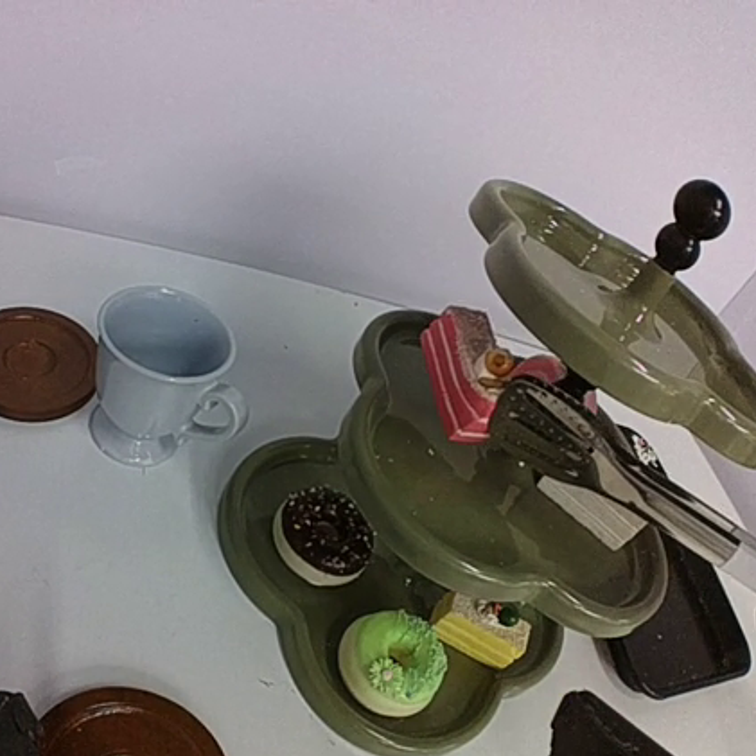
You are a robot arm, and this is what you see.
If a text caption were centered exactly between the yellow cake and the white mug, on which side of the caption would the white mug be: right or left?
left

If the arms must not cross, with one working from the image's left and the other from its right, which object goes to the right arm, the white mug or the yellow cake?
the yellow cake

